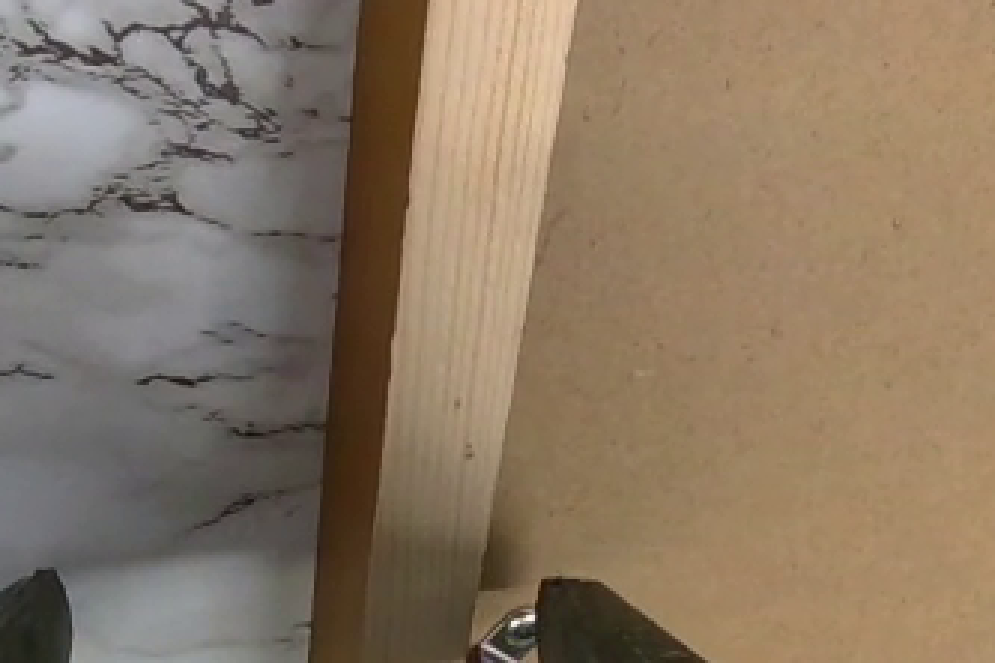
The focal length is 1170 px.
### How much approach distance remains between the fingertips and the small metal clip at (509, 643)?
Roughly 0.9 cm ahead of the tips.

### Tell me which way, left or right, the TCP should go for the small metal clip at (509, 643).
I'm going with right.

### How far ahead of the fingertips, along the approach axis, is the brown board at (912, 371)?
3.7 cm or so.

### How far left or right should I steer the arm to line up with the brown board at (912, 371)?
Approximately 8.6 cm to the right.

